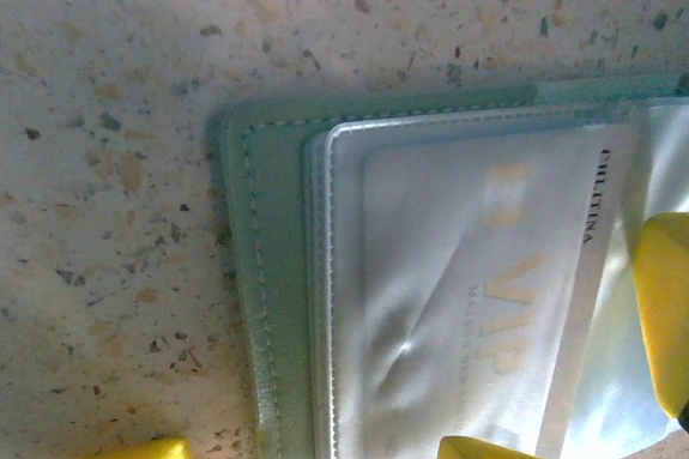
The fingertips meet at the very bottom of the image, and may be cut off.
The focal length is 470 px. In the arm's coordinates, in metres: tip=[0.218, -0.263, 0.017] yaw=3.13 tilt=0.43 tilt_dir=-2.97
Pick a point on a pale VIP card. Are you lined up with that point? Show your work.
Pale VIP card: pixel (487, 288)
Spot straight below the gripper: (301, 441)
Error right in the image ≈ 0.036 m
Error up in the image ≈ 0.032 m
Image right, in the arm's axes = (cos(yaw), sin(yaw)) = (cos(3.13), sin(3.13)) = (-1.000, 0.012)
Image up, in the arm's axes = (-sin(yaw), cos(yaw)) = (-0.012, -1.000)
Move = error right × image right + error up × image up = 0.036 × (-1.000, 0.012) + 0.032 × (-0.012, -1.000) = (-0.036, -0.032) m
Target = tip + move = (0.218, -0.263) + (-0.036, -0.032) = (0.182, -0.295) m
Length of the move = √((-0.036)² + (-0.032)²) = 0.048 m
Lined up (within 0.02 m)? 0.048 ≥ 0.02, so no
